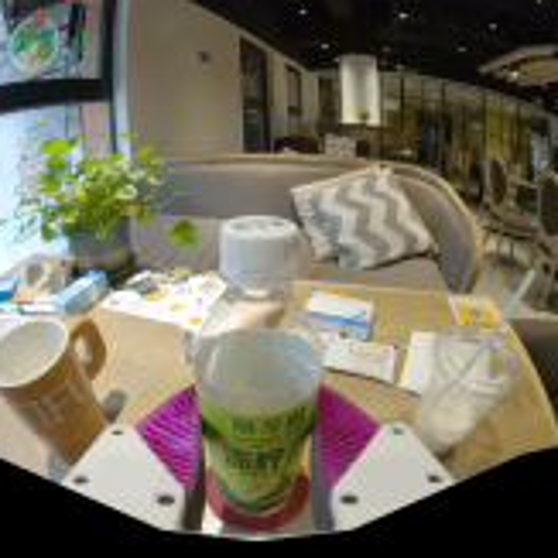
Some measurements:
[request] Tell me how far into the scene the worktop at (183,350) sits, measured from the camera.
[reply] Approx. 36.8 centimeters
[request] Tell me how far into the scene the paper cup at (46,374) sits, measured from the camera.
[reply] Approx. 15.1 centimeters
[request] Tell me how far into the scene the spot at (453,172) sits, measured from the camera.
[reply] Approx. 486.9 centimeters
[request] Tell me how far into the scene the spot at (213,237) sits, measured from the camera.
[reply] Approx. 128.4 centimeters
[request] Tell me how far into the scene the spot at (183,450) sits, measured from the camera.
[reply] Approx. 8.6 centimeters
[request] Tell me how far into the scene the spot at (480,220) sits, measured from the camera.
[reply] Approx. 344.1 centimeters
